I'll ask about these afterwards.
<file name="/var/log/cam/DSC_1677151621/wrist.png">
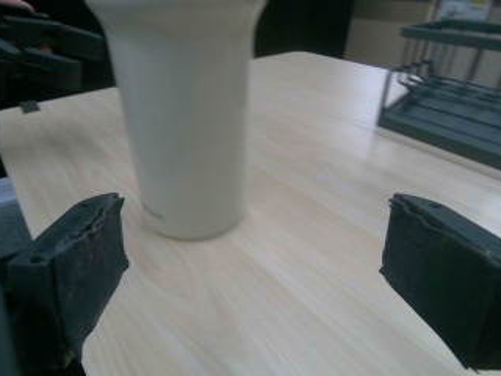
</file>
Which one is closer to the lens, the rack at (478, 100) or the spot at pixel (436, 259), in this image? The spot at pixel (436, 259)
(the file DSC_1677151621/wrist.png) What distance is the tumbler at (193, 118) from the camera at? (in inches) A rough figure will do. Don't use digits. Seven inches
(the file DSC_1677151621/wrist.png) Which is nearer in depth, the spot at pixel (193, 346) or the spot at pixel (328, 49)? The spot at pixel (193, 346)
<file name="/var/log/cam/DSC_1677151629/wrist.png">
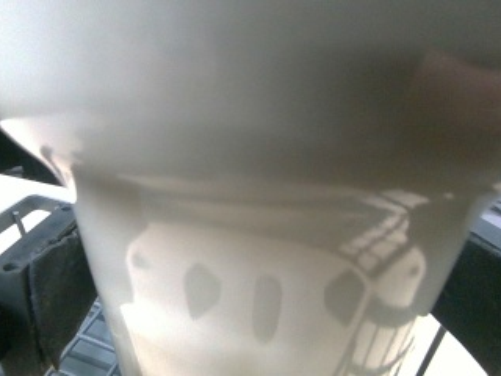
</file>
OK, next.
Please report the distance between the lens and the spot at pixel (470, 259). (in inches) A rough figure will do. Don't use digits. Three inches
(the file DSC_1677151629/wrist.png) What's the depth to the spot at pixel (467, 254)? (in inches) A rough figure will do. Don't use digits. Three inches
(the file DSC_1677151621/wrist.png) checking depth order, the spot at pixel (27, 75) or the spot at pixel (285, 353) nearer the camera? The spot at pixel (285, 353)
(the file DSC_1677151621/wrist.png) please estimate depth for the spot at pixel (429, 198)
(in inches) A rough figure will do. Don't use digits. Eleven inches
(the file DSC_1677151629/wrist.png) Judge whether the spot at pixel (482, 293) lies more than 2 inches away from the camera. Yep
